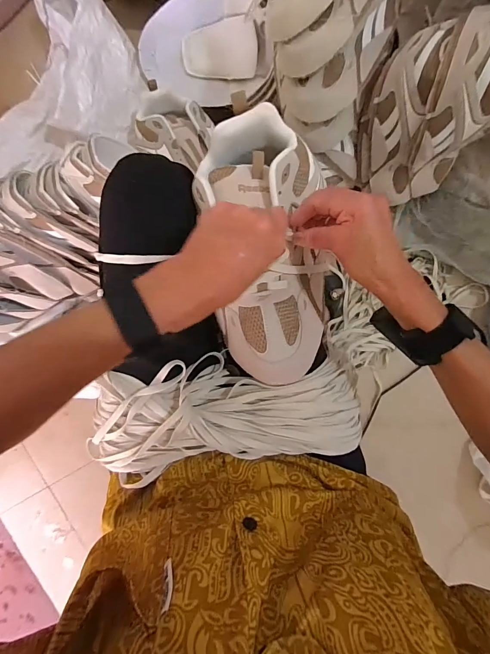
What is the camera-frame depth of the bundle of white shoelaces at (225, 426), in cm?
36.3
